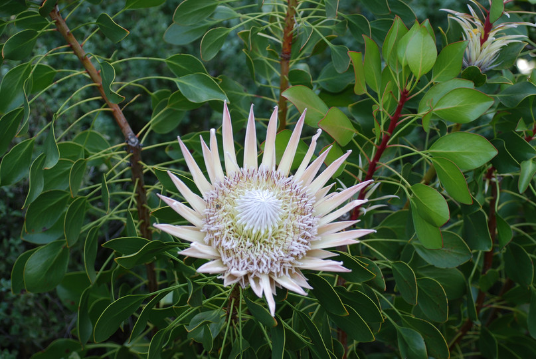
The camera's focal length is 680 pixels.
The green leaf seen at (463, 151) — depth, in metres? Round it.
0.63 m
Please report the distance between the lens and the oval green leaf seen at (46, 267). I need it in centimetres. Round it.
71 cm
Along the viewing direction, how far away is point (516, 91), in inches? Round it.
27 in
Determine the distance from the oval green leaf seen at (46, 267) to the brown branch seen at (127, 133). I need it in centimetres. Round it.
16 cm
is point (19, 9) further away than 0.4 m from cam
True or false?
true
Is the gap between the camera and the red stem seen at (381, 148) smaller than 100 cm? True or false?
true
